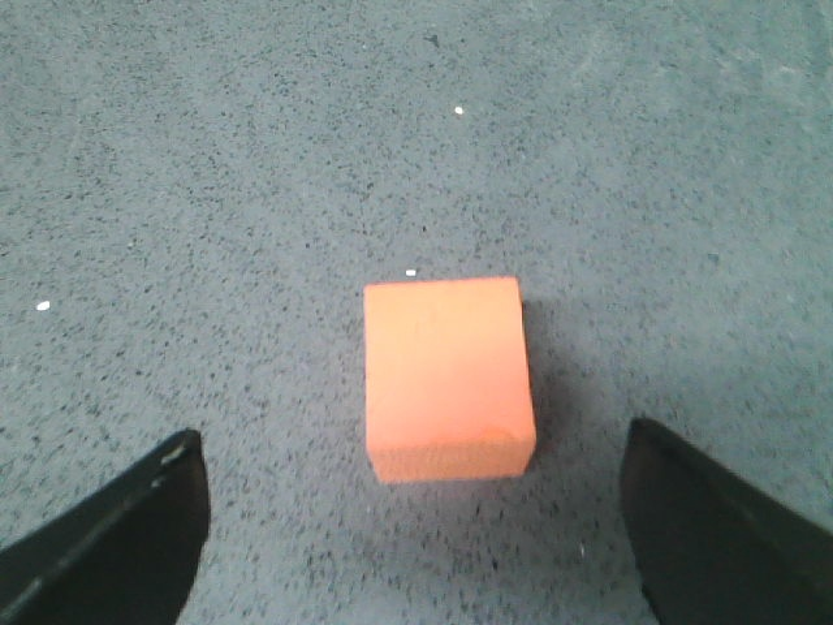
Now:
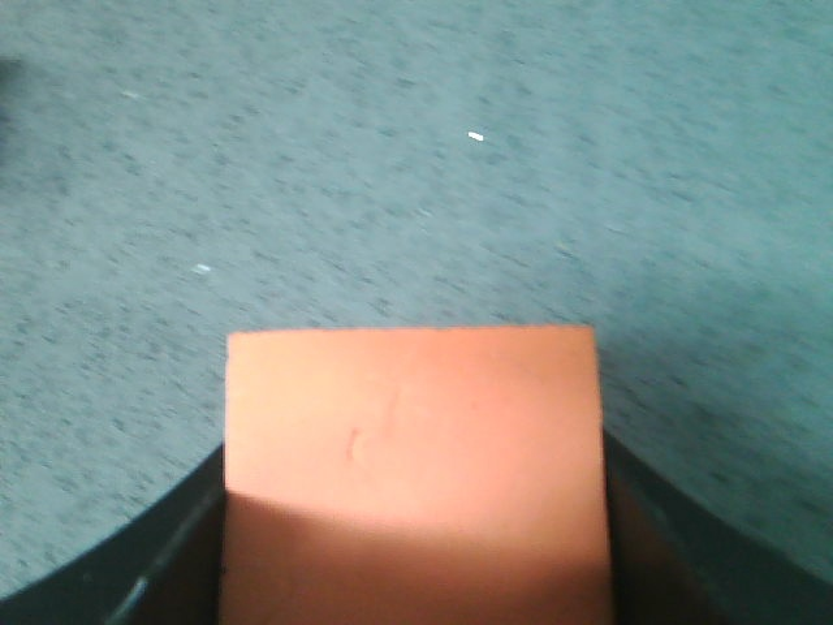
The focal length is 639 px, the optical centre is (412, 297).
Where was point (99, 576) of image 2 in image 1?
on the gripper
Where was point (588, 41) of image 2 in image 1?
[149, 114]
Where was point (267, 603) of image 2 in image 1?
on the gripper
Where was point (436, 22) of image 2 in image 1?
[38, 113]
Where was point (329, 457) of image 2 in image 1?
moved
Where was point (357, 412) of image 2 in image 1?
moved
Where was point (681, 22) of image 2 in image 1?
[211, 96]
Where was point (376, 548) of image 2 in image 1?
moved
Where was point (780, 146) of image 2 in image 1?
[274, 164]
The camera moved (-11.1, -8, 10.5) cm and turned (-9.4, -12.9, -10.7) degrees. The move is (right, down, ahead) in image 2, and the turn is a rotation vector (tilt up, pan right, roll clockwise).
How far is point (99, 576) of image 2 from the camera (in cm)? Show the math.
Same point in image 1: it moves with the camera, so can't triangulate
Estimated depth: about 6.9 cm
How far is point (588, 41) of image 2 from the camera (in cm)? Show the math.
Same point in image 1: (149, 114)
Lens distortion: small
With the camera's turn undone = (149, 114) rotated by (9.4, 12.9, 10.7) degrees = (341, -25)
Shift in x = 341 - 588 = -247 px
Pixels from centre = 341 - 412 = -71 px
Depth = (focal length * move right - pixels from centre * move ahead) / shift = (639 * (-11.1) - (-71) * 10.5) / (-247) = (-7092.9 - (-745.5)) / (-247) = -6347.4 / (-247) = 25.7 cm
